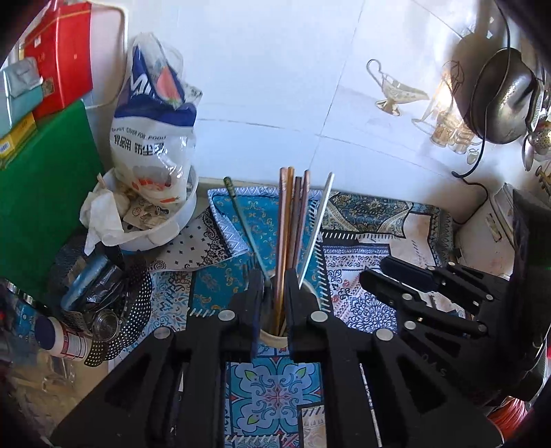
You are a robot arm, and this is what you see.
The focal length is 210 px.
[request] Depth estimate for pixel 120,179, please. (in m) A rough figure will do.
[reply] Depth: 0.28 meters.
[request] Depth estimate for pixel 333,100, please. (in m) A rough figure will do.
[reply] Depth: 0.28 meters.
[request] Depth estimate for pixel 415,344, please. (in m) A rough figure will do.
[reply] Depth: 0.08 meters.
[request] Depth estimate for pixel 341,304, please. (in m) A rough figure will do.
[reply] Depth: 0.33 meters.
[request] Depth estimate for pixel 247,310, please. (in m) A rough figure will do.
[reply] Depth: 0.08 meters.
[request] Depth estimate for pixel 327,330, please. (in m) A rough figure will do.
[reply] Depth: 0.07 meters.
